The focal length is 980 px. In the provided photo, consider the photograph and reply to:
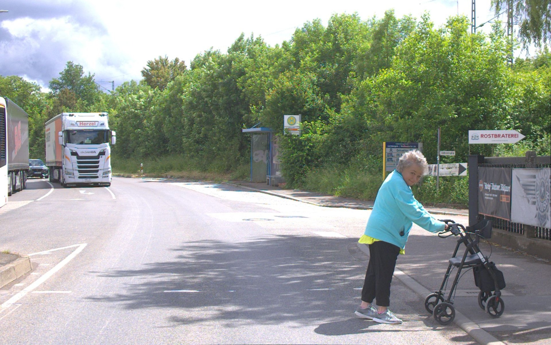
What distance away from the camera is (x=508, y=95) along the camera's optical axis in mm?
34872

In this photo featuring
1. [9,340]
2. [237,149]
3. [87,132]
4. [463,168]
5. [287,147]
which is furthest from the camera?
[237,149]

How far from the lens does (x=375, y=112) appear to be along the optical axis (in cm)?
4021

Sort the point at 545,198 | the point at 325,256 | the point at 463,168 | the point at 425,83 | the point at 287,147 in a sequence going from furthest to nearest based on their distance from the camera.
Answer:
the point at 287,147, the point at 425,83, the point at 463,168, the point at 325,256, the point at 545,198

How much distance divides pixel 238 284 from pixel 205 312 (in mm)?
2145

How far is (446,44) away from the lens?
113 feet

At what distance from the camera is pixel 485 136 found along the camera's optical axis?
33442mm

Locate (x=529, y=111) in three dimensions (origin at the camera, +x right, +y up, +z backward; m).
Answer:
(10.17, 2.26, -39.07)

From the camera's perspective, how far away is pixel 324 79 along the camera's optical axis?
4668 centimetres

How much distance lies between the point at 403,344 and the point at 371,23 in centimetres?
4393

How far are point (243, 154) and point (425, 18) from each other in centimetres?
2269

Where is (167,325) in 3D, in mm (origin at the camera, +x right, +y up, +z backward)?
(-948, -1380, -8757)

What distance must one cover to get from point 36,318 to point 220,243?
7871 millimetres

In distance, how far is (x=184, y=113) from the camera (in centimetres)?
7695

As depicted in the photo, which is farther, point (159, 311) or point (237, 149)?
point (237, 149)

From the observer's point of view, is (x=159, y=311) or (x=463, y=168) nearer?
(x=159, y=311)

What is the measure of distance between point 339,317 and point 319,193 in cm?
3080

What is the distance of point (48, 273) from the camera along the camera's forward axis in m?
12.6

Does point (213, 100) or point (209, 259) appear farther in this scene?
point (213, 100)

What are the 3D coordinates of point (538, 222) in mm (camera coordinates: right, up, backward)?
(3771, -750, -14004)

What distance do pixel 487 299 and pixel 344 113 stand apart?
34482 millimetres

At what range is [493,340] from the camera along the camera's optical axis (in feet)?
25.8

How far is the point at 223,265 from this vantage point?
44.2 ft
